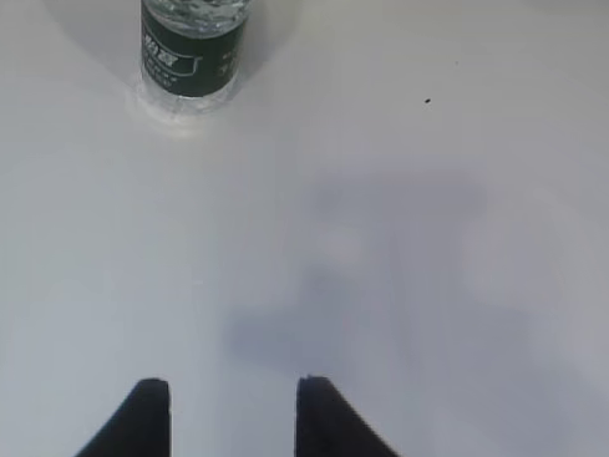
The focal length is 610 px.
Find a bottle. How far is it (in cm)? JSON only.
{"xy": [193, 20], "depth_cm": 30.2}
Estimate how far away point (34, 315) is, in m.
0.340
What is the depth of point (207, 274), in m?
0.360
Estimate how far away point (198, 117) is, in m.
0.389
